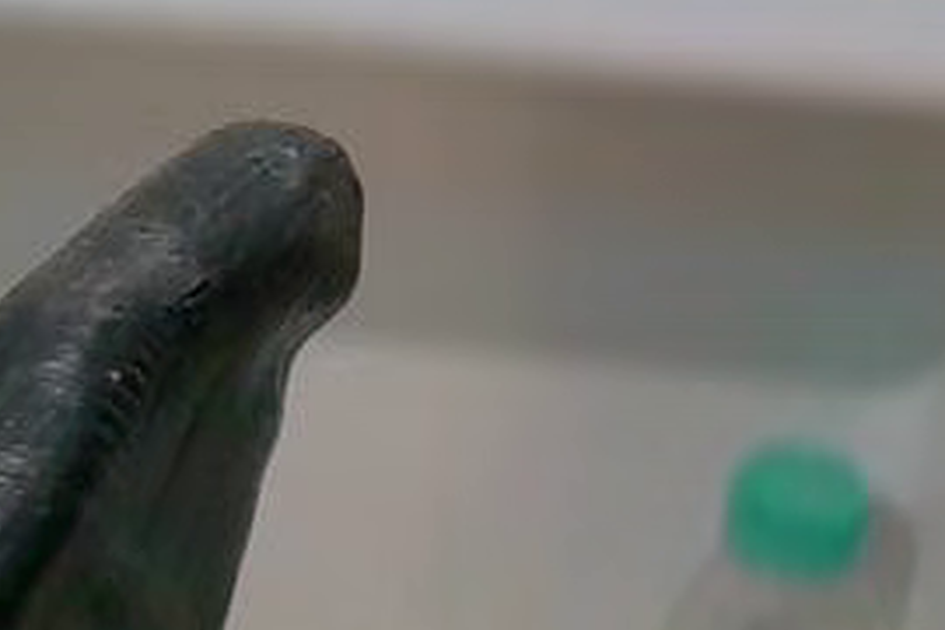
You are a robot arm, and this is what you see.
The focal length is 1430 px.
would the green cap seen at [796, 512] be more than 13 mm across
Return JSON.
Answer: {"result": true}
